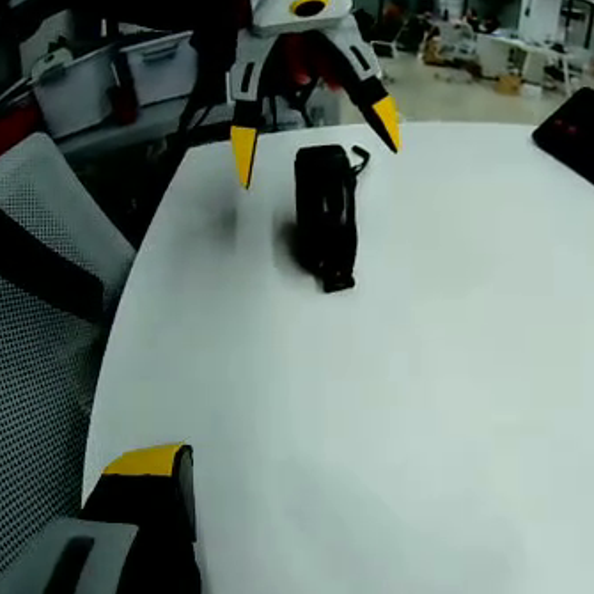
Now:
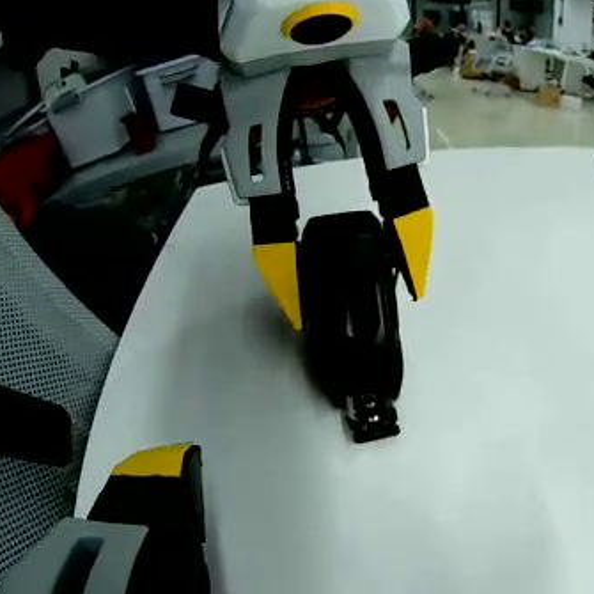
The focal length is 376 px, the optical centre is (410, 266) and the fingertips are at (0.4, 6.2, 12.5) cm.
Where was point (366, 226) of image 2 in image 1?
[338, 151]
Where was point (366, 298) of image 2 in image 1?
[336, 192]
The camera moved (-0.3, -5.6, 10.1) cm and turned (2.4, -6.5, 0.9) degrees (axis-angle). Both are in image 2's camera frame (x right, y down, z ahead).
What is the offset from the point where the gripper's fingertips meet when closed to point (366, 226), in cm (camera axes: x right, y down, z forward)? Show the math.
In image 1: (338, 151)
Lens distortion: too large to triangulate
Depth by eye ≈ 17.5 cm
Right of the camera = (x − centre x) × depth ÷ focal length = (366 − 410) × 17.5 ÷ 376 = -2.0 cm
Down from the camera = (y − centre y) × depth ÷ focal length = (226 − 266) × 17.5 ÷ 376 = -1.9 cm
From the fingertips = (right, down, depth) − fingertips = (-2.0, -1.9, 17.5) − (0.4, 6.2, 12.5) = (-2.4, -8.1, 5.0) cm
Is that point where the fingertips would close? no
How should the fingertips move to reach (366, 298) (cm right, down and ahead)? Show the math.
In image 1: (336, 192)
Lens distortion: small
With the camera's turn undone = (336, 192) rotated by (-2.4, 6.5, -0.9) degrees = (379, 210)
Disparity in y = 210 − 298 = -88 px
Pixels from centre = 210 − 266 = -56 px
Depth = (focal length × move down − pixels from centre × move ahead) ÷ disparity = (376 × (-5.6) − (-56) × 10.1) ÷ (-88) = (-2105.6 − (-565.6)) ÷ (-88) = -1540 ÷ (-88) = 17.5 cm
Right of the camera = (x − centre x) × depth ÷ focal length = (366 − 410) × 17.5 ÷ 376 = -2.0 cm
Down from the camera = (y − centre y) × depth ÷ focal length = (298 − 266) × 17.5 ÷ 376 = 1.5 cm
From the fingertips = (right, down, depth) − fingertips = (-2.0, 1.5, 17.5) − (0.4, 6.2, 12.5) = (-2.4, -4.7, 5.0) cm
Is that point where the fingertips would close? no
